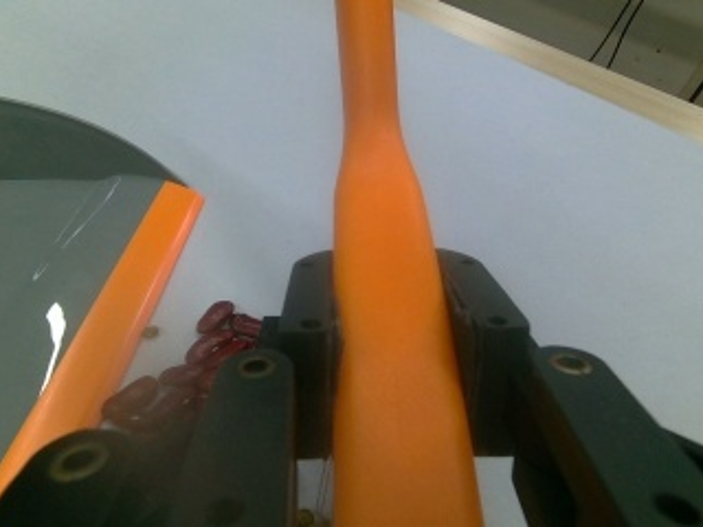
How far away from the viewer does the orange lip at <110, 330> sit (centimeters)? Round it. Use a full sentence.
As far as I can tell, the orange lip at <110, 330> is 15 centimetres from the camera.
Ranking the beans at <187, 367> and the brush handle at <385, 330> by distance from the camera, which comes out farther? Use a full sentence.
Of the beans at <187, 367> and the brush handle at <385, 330>, the camera is farther from the beans.
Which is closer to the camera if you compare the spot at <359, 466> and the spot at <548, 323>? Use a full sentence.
In the comparison between the spot at <359, 466> and the spot at <548, 323>, the closer to the camera is the spot at <359, 466>.
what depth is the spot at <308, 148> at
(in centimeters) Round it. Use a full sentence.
From the lens, the spot at <308, 148> is about 23 centimetres away.
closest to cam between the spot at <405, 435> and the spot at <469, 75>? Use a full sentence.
From the camera's viewpoint, the closer of the spot at <405, 435> and the spot at <469, 75> is the spot at <405, 435>.
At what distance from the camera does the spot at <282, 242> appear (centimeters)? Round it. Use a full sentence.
As far as I can tell, the spot at <282, 242> is 19 centimetres from the camera.
